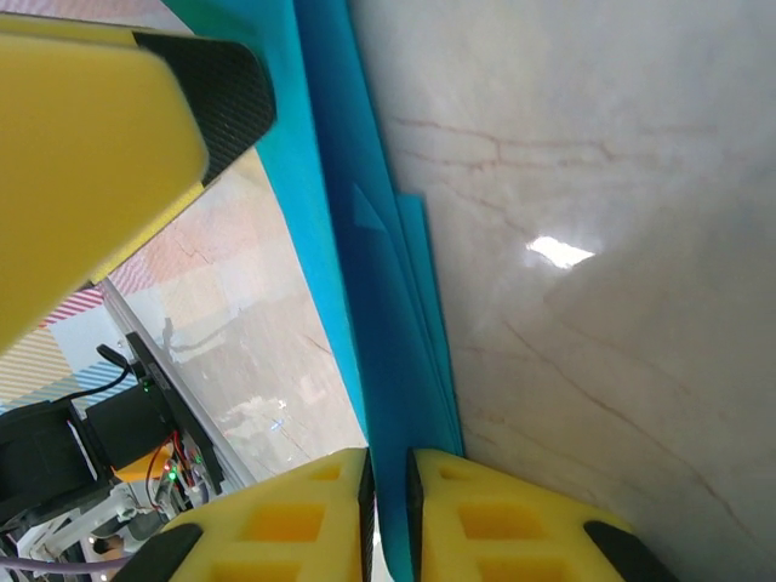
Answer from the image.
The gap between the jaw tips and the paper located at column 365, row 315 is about 0.034 meters.
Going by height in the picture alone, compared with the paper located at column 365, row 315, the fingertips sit lower.
